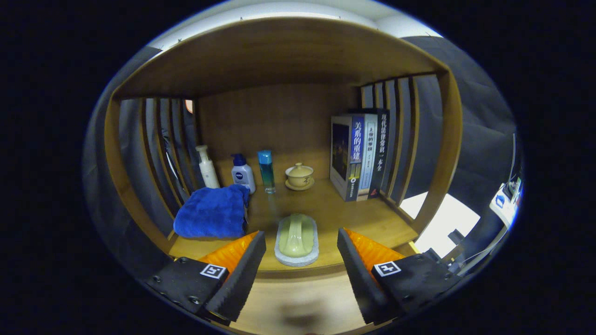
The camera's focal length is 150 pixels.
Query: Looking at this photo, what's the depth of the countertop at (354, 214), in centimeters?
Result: Roughly 33.7 centimeters from the viewpoint.
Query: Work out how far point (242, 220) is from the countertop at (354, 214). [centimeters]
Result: That's roughly 24.9 centimeters.
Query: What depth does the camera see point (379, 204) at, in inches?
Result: It's roughly 14.3 inches from the lens.
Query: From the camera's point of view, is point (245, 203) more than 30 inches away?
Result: Nope
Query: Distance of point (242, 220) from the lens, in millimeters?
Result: The camera is 264 millimeters from point (242, 220).
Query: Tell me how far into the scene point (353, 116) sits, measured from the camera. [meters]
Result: It's roughly 0.299 meters from the lens.
